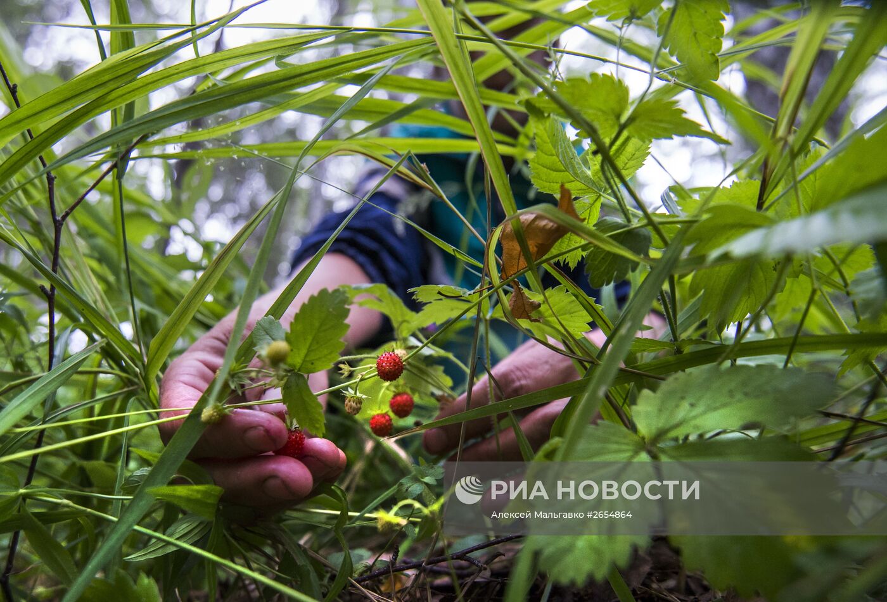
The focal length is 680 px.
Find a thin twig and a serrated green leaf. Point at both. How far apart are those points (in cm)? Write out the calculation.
Thin twig: at (436, 559), depth ≈ 31.4 cm
Serrated green leaf: at (728, 401), depth ≈ 21.6 cm
Difference across the image ≈ 12.8 cm
Depth difference = 31.4 − 21.6 = 9.8 cm
Straight-line distance = √(difference across the image² + depth difference²) = √(12.8² + 9.8²) = 16.1 cm
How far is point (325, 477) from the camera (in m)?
0.331
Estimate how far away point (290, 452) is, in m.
0.316
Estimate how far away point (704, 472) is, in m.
0.213
